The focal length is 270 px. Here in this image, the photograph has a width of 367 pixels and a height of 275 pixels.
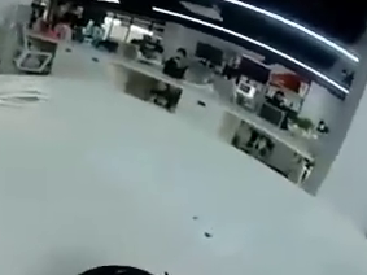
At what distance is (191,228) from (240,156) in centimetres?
55.7

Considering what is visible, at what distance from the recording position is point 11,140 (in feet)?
1.12

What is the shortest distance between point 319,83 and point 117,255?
483.8cm

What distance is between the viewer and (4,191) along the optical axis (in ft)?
0.77

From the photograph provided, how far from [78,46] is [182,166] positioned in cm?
296.7

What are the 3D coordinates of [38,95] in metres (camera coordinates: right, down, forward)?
(-0.299, -0.098, 0.520)

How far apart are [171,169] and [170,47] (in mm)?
4675

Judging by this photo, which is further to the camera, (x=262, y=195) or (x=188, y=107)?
(x=188, y=107)

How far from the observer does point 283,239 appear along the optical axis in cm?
43.4

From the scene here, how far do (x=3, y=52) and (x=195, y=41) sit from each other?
317.8 cm

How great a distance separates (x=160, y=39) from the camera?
4.87 metres

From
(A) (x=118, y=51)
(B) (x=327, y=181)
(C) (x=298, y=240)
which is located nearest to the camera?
(C) (x=298, y=240)

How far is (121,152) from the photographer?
1.546 feet

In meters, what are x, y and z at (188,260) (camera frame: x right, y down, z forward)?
(0.011, 0.128, 0.274)

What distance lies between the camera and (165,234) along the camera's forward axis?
0.30 meters

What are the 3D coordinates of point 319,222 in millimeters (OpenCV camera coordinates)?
(372, 194, 634)

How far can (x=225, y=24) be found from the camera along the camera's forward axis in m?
4.55

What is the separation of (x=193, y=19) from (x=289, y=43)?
1714 millimetres

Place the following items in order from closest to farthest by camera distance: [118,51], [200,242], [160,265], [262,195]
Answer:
1. [160,265]
2. [200,242]
3. [262,195]
4. [118,51]

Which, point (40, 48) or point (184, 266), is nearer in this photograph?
point (184, 266)

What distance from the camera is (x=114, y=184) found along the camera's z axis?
0.35 metres

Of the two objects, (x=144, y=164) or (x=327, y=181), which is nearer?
(x=144, y=164)

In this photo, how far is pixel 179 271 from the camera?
0.25 m
